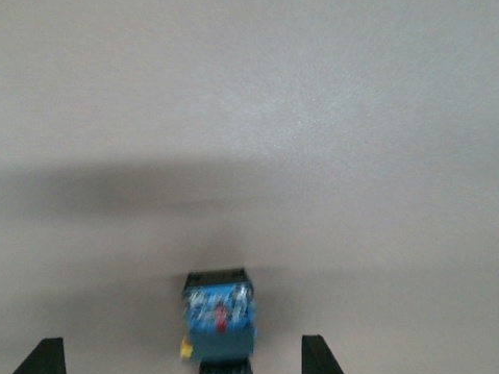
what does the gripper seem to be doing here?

probably lining up to grab a small object

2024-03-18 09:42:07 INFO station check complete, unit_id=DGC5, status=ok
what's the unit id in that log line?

DGC5

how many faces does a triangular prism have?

five faces

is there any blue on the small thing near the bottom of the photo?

yes, part of it is blue.

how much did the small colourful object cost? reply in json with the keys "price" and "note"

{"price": null, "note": "can't tell the price from a photo"}

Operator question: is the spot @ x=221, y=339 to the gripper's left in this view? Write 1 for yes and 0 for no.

0

